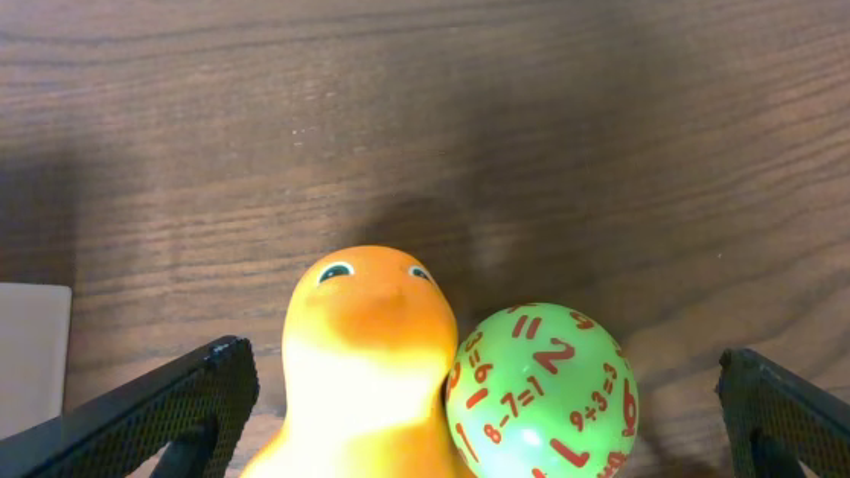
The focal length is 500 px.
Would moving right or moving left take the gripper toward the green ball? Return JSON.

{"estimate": "right"}

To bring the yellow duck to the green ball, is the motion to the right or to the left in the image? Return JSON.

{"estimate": "right"}

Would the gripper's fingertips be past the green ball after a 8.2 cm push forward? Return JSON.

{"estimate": true}

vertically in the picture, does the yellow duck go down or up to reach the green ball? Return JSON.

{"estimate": "down"}

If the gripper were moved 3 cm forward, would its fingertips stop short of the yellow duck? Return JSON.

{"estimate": true}

